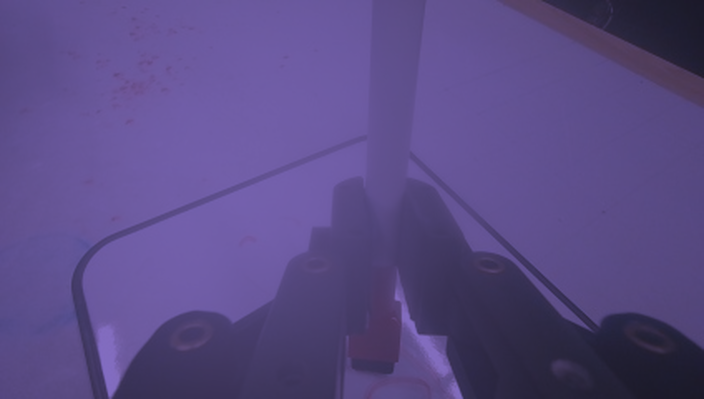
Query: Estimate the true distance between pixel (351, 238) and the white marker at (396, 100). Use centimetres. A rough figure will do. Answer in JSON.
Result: {"value_cm": 3}
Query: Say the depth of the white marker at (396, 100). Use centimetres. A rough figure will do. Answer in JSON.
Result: {"value_cm": 8}
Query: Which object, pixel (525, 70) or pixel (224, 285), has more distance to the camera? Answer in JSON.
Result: {"value": "pixel (525, 70)"}
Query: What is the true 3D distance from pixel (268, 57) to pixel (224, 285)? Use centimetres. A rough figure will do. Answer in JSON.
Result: {"value_cm": 17}
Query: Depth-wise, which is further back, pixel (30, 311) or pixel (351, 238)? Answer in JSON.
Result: {"value": "pixel (30, 311)"}
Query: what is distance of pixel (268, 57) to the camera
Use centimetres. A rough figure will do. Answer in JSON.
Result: {"value_cm": 25}
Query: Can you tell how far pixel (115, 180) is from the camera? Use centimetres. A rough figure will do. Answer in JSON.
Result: {"value_cm": 17}
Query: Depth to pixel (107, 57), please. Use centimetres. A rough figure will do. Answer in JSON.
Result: {"value_cm": 24}
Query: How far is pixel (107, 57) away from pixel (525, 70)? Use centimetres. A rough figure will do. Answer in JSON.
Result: {"value_cm": 29}
